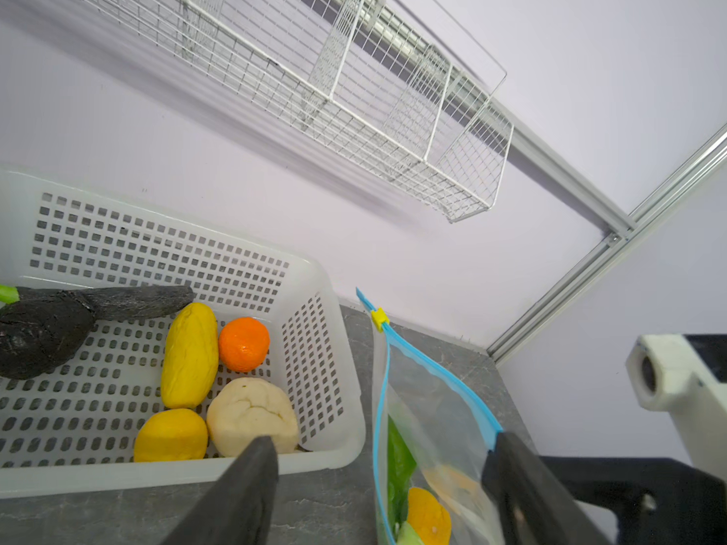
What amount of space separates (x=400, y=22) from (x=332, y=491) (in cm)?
50.1

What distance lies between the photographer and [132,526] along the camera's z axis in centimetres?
27.4

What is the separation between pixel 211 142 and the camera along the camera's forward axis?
45.9cm

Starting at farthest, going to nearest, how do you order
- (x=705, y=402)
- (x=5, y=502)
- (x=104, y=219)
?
(x=104, y=219) → (x=5, y=502) → (x=705, y=402)

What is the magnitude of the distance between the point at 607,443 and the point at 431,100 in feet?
2.083

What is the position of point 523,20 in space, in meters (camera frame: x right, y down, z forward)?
(0.204, -0.298, 0.406)

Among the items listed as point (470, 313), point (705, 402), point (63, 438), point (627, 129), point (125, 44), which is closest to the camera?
point (705, 402)

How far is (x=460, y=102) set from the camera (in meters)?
0.438

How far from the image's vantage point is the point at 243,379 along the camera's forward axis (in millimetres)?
333

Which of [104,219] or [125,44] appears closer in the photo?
[104,219]

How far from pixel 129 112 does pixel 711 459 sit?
1.947 feet

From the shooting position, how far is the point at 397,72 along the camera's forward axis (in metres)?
0.427

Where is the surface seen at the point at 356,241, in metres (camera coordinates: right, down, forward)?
(-0.010, -0.051, 0.588)

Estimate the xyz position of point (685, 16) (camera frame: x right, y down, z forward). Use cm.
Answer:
(44.5, -33.0, 43.1)

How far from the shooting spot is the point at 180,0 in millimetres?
233

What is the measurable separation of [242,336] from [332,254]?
0.243 metres

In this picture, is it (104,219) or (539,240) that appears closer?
(104,219)

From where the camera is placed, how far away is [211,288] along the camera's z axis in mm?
420

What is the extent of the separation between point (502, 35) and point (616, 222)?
1.362 feet

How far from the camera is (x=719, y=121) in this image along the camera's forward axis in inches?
21.29

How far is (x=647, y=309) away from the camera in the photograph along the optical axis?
1.959 ft

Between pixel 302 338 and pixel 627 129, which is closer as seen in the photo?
pixel 302 338

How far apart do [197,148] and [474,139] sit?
1.305ft
